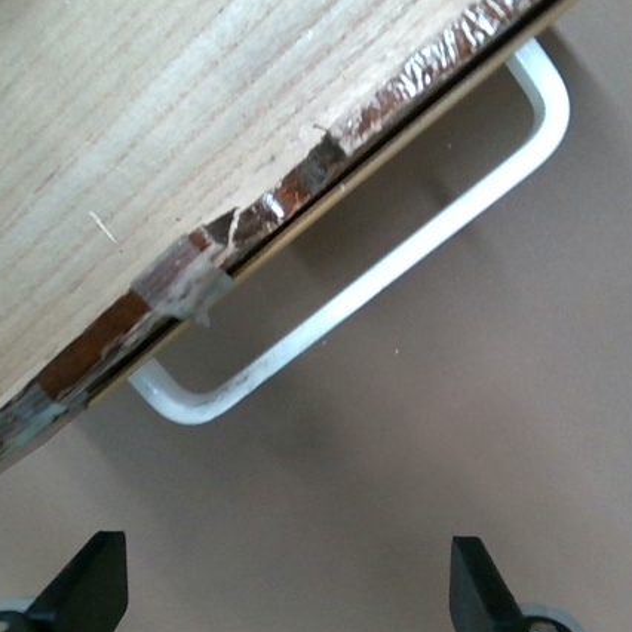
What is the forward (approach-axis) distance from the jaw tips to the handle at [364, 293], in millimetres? 36 mm
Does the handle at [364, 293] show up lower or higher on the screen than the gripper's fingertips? higher
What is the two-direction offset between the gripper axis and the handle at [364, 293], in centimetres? 2.3 cm to the right, 7.4 cm up
